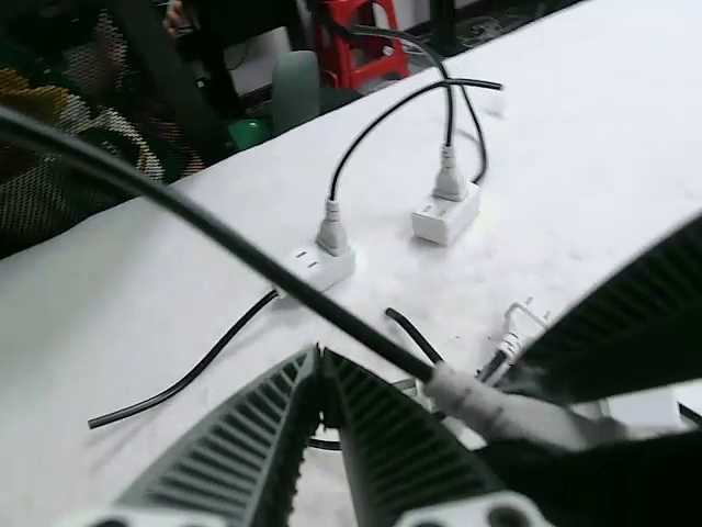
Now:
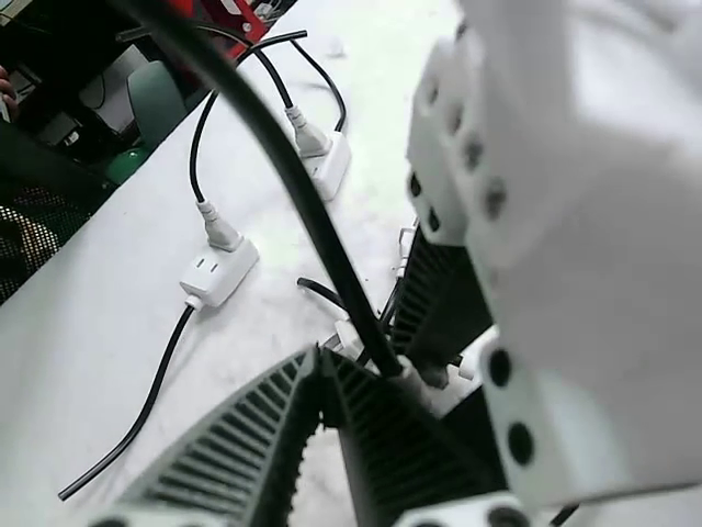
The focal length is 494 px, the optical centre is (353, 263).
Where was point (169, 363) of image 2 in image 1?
[233, 337]
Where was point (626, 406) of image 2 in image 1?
out of view
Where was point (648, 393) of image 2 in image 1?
out of view
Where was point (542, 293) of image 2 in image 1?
out of view
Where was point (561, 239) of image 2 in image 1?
out of view
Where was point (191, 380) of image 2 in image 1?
[248, 361]
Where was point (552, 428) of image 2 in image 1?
out of view
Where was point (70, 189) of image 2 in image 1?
[196, 137]
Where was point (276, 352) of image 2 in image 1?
hidden
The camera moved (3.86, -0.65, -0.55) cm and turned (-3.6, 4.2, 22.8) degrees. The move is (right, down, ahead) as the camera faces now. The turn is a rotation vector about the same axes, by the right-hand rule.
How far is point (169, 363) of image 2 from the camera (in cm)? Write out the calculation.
Match in image 1: (233, 337)
Lens distortion: small
Corrected for the turn = (233, 337) rotated by (3.6, -4.2, -22.8) degrees = (229, 355)
Disparity in x = 229 - 169 = 60 px
Pixels from centre = 229 - 353 = -124 px
Depth = (focal length * move right - pixels from centre * move ahead) / disparity = (494 * 3.86 - (-124) * (-0.55)) / 60 = (1906.84 - 68.2) / 60 = 1838.64 / 60 = 30.6 cm
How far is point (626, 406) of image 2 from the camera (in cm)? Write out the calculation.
Match in image 1: out of view, so can't triangulate
Estimated depth ≈ 5.7 cm
